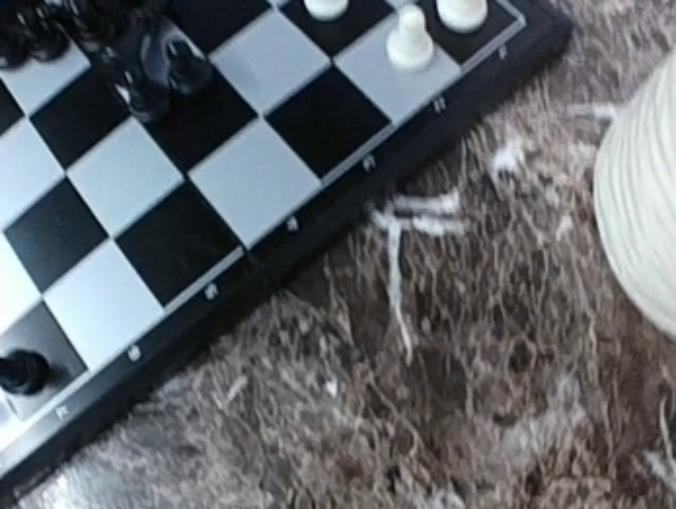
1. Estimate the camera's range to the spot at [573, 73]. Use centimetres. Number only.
23.7
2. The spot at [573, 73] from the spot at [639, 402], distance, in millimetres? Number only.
121
